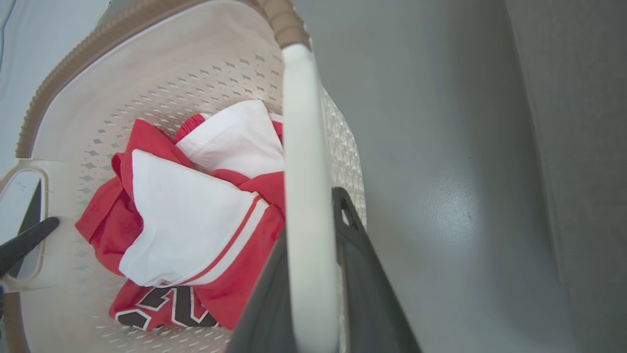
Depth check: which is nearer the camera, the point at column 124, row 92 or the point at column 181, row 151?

the point at column 124, row 92

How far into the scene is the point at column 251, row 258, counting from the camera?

about 19.2 cm

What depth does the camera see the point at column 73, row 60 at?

about 14.4 cm

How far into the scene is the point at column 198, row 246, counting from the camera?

about 19.8 cm

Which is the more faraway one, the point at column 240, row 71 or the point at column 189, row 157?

the point at column 189, row 157

